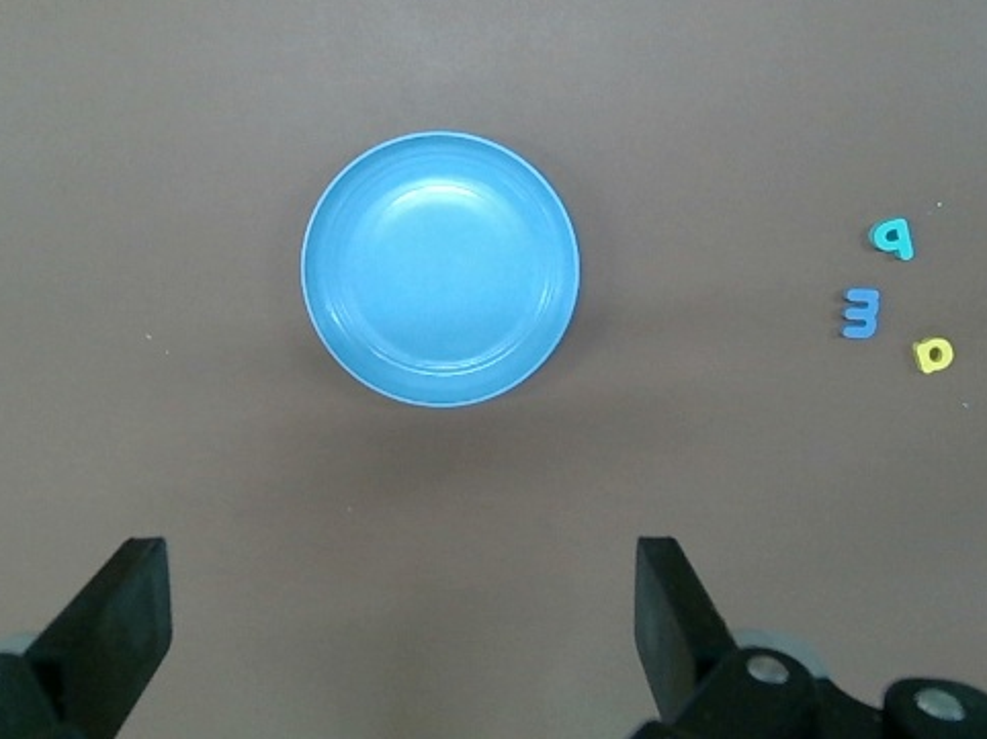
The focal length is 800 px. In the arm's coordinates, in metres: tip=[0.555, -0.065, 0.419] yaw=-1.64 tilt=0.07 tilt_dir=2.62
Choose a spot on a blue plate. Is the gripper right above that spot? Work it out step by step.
Blue plate: pixel (441, 258)
Spot straight below the gripper: (459, 254)
Error right in the image ~ -0.013 m
Error up in the image ~ -0.002 m
Image right, in the arm's axes = (cos(yaw), sin(yaw)) = (cos(-1.64), sin(-1.64)) = (-0.069, -0.998)
Image up, in the arm's axes = (-sin(yaw), cos(yaw)) = (0.998, -0.069)
Move = error right * image right + error up * image up = -0.013 * (-0.069, -0.998) + (-0.002) * (0.998, -0.069) = (-0.001, 0.013) m
Goal = tip + move = (0.555, -0.065) + (-0.001, 0.013) = (0.554, -0.052) m
Length of the move = sqrt((-0.001)**2 + 0.013**2) = 0.013 m
Lined up (within 0.02 m)? 0.013 < 0.02, so yes
